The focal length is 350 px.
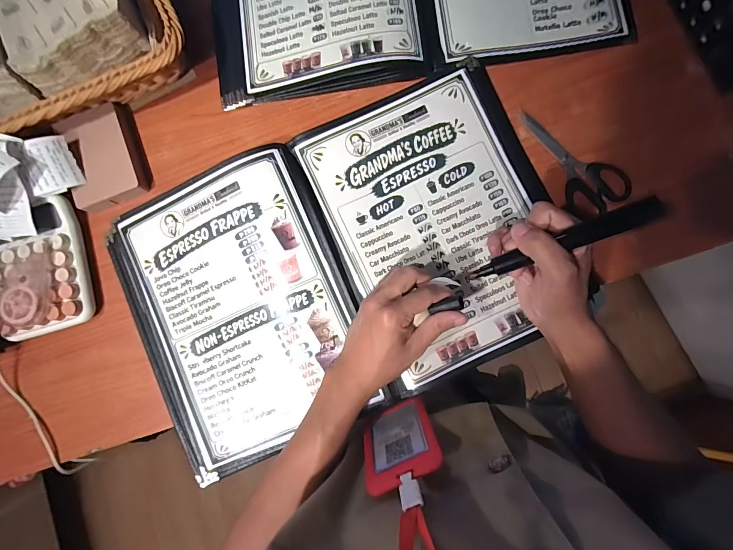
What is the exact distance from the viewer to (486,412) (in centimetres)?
33.3

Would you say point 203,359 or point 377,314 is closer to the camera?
point 377,314

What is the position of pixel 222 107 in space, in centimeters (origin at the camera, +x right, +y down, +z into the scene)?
(-17.8, -20.7, 43.6)

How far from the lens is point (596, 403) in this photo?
31.1cm

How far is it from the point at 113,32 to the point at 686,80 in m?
0.610

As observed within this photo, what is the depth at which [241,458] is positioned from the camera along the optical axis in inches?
15.58

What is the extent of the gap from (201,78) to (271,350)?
1.149ft

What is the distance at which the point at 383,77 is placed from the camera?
1.354 ft

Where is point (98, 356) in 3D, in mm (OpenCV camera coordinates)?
(-316, 96, 418)

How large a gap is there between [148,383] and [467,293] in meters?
0.378

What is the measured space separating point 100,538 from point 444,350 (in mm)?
1629

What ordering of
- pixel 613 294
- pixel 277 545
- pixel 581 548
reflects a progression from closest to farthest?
pixel 581 548
pixel 277 545
pixel 613 294

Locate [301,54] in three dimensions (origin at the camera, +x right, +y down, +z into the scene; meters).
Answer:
(-0.075, -0.257, 0.412)

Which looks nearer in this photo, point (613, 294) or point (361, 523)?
point (361, 523)

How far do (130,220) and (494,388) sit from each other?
499mm

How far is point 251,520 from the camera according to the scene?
30.4cm

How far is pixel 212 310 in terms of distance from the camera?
40.0 cm

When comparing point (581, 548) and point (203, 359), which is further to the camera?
point (203, 359)

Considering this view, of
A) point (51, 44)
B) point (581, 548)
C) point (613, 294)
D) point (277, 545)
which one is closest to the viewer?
point (581, 548)

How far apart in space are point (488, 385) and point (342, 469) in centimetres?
24.3

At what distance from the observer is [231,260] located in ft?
1.277

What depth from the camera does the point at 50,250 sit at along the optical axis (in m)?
0.404

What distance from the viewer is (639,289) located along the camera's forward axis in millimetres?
1271
